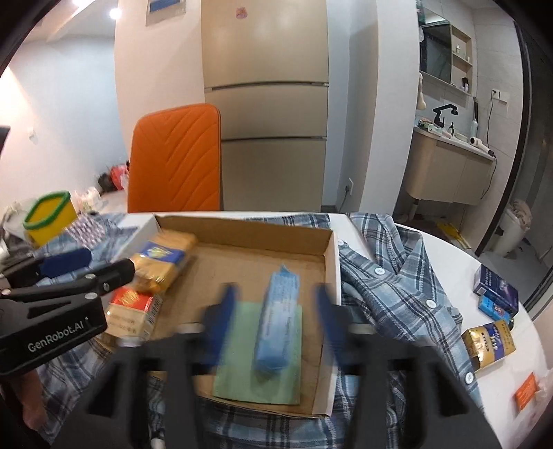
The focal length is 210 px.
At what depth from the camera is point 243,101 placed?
28.91 inches

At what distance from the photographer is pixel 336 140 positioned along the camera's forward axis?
1.32 m

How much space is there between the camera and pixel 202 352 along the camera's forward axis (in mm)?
62

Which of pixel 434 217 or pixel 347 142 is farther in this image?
pixel 434 217

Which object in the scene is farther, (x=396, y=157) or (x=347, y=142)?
(x=347, y=142)

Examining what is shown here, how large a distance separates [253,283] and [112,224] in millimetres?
301

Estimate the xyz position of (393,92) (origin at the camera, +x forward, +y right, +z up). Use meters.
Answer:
(0.716, 0.547, 0.659)

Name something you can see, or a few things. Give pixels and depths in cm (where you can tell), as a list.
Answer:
- plaid shirt [401, 283]: 20.0 cm
- white counter [449, 249]: 26.4 cm
- orange card [527, 392]

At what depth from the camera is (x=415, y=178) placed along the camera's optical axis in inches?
39.87

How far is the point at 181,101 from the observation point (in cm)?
111.1

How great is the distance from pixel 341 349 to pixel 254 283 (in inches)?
6.42

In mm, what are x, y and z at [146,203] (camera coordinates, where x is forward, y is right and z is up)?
(568, -404, 90)

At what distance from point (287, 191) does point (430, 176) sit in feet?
2.75

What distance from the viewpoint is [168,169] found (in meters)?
0.51

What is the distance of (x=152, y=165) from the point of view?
1.680ft

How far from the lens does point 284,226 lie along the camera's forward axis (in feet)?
0.76

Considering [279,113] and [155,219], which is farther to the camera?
[279,113]

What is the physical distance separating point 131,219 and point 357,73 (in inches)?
50.36
